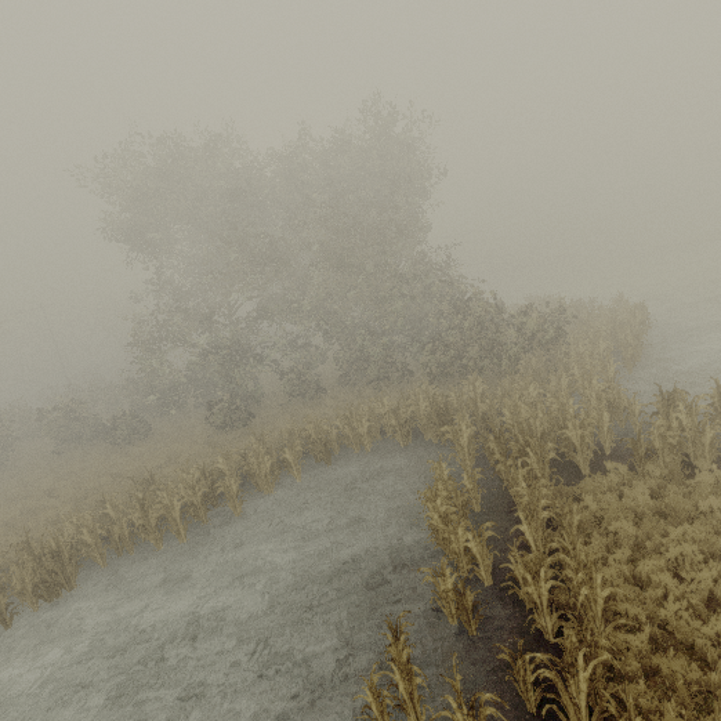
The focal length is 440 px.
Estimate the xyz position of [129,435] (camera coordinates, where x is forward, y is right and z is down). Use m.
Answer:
(26.66, -13.61, 4.37)

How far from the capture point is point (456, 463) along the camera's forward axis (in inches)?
591

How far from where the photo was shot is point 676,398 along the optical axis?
12.9 m

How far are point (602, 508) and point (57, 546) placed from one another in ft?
49.3

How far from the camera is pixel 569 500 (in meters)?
9.17

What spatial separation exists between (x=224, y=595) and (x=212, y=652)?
1789 mm

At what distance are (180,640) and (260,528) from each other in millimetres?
4159

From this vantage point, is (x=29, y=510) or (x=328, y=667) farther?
(x=29, y=510)

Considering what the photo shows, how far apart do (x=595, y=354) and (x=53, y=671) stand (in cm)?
2097

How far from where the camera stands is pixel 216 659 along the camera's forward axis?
31.3 ft

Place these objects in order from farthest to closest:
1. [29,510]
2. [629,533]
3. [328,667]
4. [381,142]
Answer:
[381,142]
[29,510]
[629,533]
[328,667]

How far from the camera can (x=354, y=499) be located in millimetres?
14524

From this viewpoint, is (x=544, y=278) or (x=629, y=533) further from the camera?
(x=544, y=278)

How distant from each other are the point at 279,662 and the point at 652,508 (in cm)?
875

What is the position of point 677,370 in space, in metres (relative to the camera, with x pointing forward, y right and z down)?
(17.88, 13.13, 0.39)

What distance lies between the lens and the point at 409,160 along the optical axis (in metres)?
25.9

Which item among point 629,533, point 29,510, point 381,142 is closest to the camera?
point 629,533

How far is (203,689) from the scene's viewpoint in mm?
8882

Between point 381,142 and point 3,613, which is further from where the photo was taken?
point 381,142

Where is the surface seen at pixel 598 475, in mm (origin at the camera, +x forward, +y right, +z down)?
(11553, 6300, 3018)

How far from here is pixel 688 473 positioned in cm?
1050

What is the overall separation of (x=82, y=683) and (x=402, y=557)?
7.44 metres
